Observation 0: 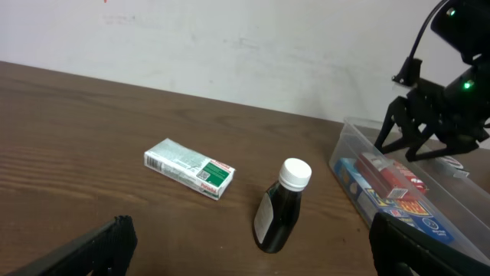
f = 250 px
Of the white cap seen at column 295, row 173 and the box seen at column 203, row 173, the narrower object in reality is the white cap.
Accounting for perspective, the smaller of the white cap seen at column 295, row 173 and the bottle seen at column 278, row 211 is the white cap.
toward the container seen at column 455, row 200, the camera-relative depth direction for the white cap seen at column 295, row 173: farther
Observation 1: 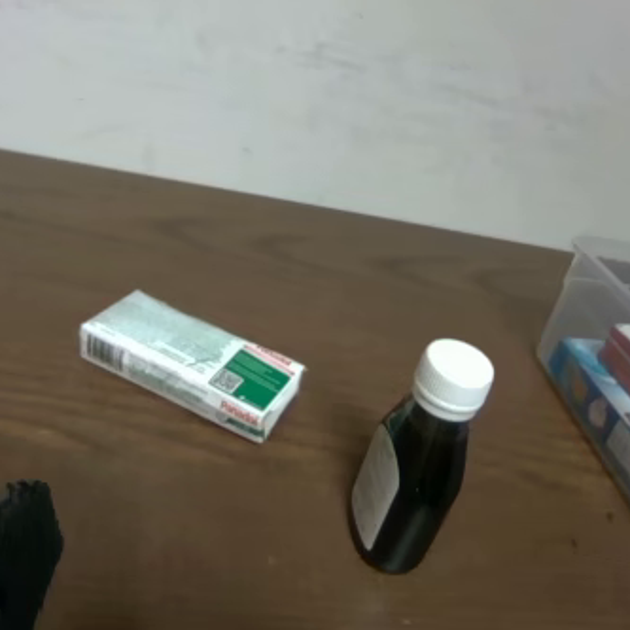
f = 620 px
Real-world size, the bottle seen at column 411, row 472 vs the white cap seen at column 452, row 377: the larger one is the bottle.
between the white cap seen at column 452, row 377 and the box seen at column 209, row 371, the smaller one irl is the white cap.
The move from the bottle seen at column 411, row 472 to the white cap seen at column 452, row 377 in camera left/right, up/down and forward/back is 0.6 inches to the right, 1.7 inches up and 0.7 inches back.
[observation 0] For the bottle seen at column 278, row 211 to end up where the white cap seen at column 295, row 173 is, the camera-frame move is 0.6 inches to the right, 1.7 inches up and 0.7 inches back.
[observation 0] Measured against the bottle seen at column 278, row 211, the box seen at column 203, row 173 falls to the left in the image.
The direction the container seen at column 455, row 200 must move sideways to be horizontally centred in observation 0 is left.
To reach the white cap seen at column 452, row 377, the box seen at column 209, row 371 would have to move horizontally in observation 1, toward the right.
